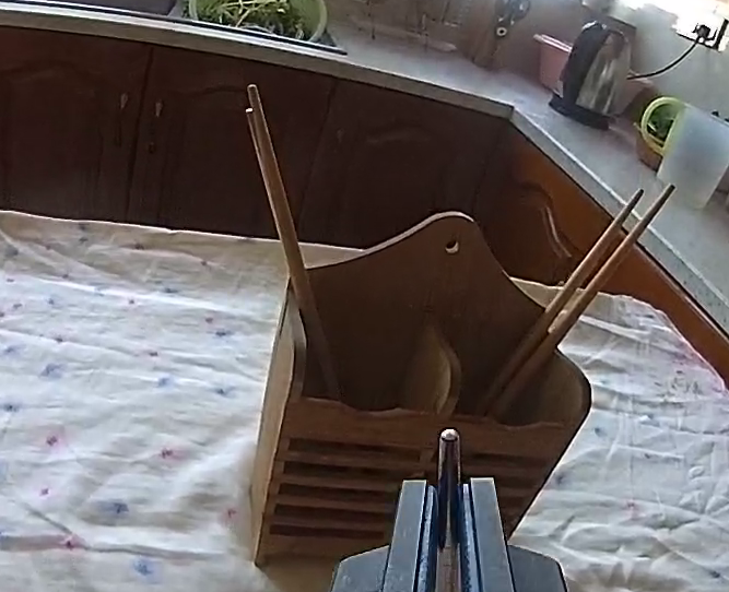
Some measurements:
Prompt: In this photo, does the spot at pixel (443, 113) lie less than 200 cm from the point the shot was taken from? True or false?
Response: true

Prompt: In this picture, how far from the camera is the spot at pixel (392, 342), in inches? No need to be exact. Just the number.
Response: 13

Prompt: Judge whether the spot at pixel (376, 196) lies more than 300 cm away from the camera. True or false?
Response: false

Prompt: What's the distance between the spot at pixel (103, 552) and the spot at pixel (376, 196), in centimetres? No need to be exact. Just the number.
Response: 112

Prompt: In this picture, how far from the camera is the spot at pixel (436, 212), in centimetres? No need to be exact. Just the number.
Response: 142

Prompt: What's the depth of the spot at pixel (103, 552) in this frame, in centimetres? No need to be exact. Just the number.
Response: 31

